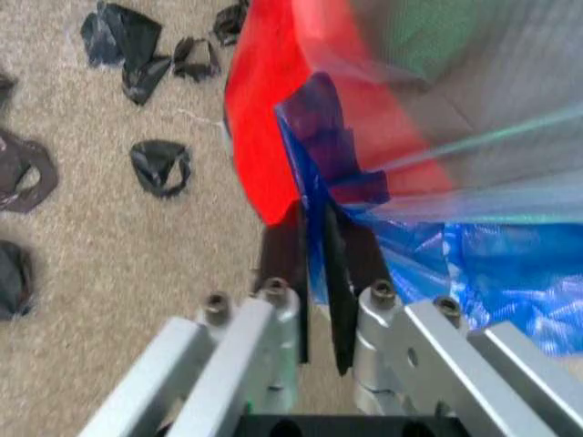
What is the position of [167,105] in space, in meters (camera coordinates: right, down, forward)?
(-0.160, -0.111, 0.385)

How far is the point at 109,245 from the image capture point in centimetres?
32.9

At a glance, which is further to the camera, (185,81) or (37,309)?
(185,81)

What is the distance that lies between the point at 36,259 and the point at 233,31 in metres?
0.326

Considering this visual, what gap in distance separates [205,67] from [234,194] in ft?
0.464

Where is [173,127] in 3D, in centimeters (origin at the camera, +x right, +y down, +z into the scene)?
(-15.1, -8.9, 38.2)

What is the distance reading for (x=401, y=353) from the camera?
0.079 metres

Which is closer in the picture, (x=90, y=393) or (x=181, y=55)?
(x=90, y=393)

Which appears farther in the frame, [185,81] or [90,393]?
[185,81]

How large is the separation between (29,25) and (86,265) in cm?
22.3

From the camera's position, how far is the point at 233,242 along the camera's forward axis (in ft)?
1.246

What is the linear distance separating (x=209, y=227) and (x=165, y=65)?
17.5 centimetres

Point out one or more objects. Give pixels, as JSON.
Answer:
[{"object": "bag", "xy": [493, 265]}]

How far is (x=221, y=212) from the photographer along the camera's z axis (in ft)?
1.256

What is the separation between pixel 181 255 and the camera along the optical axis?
354 mm

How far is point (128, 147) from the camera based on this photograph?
0.359 metres

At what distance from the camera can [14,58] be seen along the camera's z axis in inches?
13.00

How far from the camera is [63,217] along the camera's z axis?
318 millimetres
